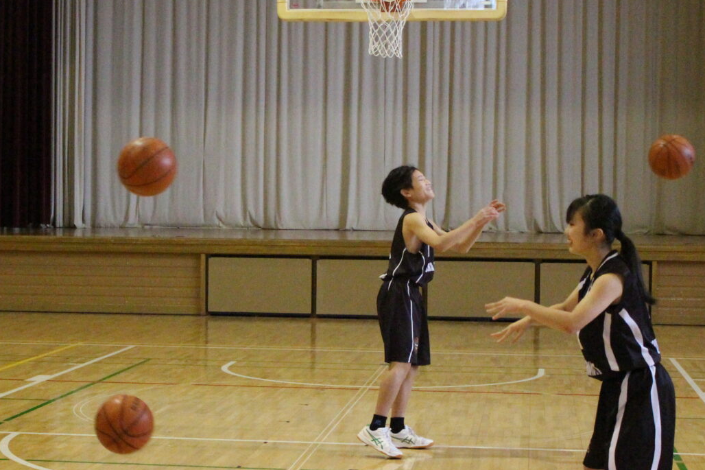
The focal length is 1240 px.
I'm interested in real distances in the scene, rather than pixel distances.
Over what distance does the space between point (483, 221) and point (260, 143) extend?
12656 mm

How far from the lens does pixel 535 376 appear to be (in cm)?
935

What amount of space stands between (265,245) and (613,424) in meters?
9.27

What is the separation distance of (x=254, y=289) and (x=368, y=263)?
1256mm

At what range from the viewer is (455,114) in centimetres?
1757

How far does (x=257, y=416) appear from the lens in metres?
7.43

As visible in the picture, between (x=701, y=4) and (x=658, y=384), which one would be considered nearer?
(x=658, y=384)

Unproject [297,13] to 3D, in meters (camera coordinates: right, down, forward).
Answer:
(-0.51, -2.06, 11.57)

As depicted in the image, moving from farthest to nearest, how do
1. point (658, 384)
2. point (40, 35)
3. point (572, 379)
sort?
point (40, 35), point (572, 379), point (658, 384)

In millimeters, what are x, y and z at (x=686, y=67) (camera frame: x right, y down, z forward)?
(4499, -2260, 17177)

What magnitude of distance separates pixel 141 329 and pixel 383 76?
689 cm

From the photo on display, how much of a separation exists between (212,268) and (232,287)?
0.30m

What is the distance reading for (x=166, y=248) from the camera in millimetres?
13288

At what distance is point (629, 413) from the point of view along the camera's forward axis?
4183 millimetres

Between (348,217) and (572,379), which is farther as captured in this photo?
(348,217)

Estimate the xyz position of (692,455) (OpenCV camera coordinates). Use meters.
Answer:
(1.74, 1.13, 6.46)

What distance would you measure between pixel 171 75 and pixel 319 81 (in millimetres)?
2149

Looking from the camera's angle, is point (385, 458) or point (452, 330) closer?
point (385, 458)

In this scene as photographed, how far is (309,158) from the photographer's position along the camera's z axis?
1771 cm

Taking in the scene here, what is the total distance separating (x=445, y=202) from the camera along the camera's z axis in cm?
1754

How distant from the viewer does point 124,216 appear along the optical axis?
1757 cm

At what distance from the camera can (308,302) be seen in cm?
1329

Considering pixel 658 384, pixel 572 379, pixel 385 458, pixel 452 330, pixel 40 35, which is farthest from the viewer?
pixel 40 35
